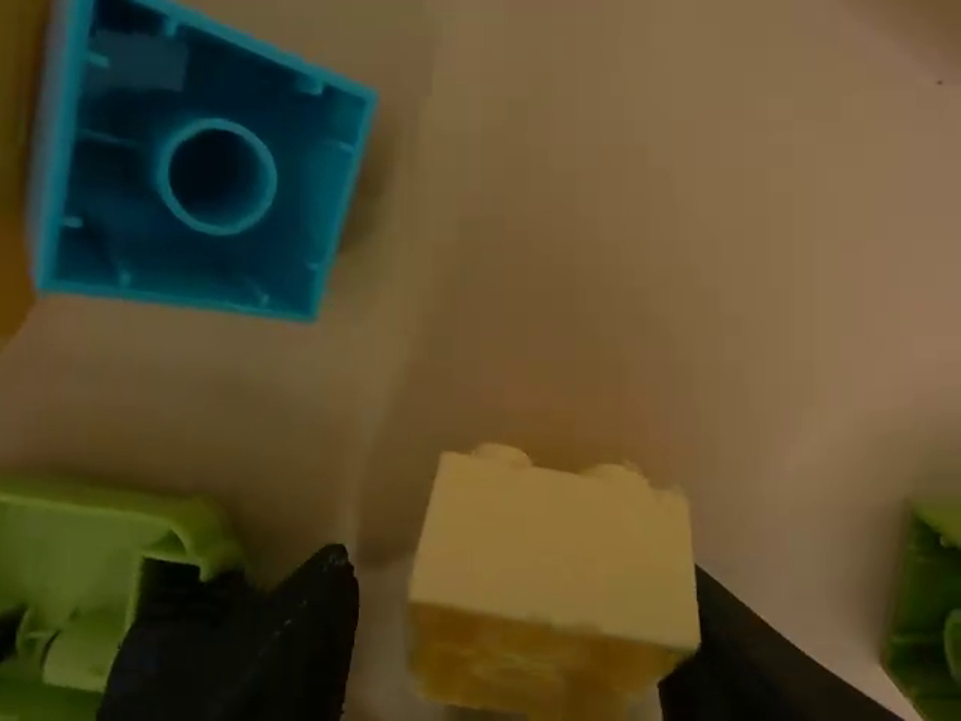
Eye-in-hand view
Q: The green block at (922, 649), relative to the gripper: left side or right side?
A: Right
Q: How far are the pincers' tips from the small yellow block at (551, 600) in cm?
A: 3.2 centimeters
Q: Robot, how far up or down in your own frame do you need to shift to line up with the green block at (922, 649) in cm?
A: Down 1.7 centimeters
